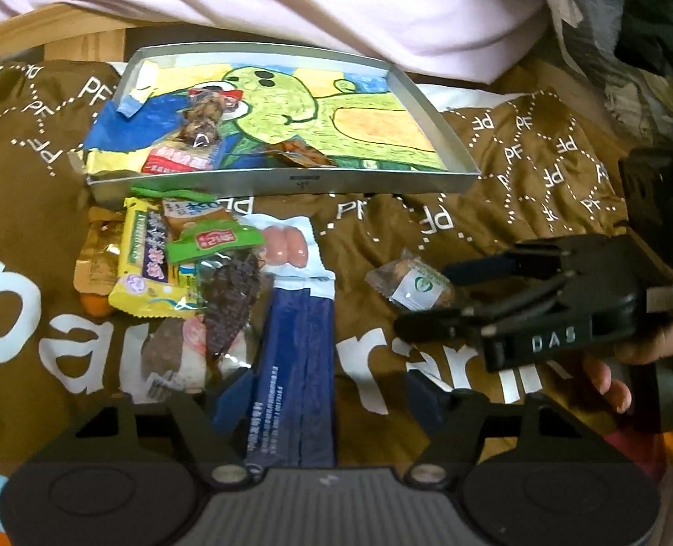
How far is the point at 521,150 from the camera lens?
0.387 meters

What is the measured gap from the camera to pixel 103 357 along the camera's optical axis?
132 mm

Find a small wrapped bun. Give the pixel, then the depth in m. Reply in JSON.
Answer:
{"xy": [417, 285], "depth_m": 0.215}

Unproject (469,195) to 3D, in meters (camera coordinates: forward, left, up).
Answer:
(0.322, -0.135, 0.081)

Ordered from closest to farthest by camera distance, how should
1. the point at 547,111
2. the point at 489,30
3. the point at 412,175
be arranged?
the point at 412,175 < the point at 547,111 < the point at 489,30

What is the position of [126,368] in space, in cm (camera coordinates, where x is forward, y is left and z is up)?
(13.3, 10.0, -4.4)

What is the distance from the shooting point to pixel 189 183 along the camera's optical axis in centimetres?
22.1

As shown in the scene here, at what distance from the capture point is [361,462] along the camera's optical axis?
13.4cm

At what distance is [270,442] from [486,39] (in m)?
0.643

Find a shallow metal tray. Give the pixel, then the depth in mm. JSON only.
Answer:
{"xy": [280, 180], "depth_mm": 248}

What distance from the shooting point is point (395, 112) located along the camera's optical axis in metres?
0.393

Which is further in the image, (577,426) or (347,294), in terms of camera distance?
(347,294)

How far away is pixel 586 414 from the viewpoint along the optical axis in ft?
0.562

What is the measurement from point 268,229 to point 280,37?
0.992 feet

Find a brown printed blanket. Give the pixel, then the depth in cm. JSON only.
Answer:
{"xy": [486, 191], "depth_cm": 35.2}

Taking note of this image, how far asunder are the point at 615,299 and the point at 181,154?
1.006 feet

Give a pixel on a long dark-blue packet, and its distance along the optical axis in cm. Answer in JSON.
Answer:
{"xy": [294, 379], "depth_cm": 15.1}

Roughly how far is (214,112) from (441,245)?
0.787 feet

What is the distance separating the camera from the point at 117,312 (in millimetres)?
156

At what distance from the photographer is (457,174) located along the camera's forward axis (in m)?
0.293

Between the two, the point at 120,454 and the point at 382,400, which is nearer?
the point at 120,454
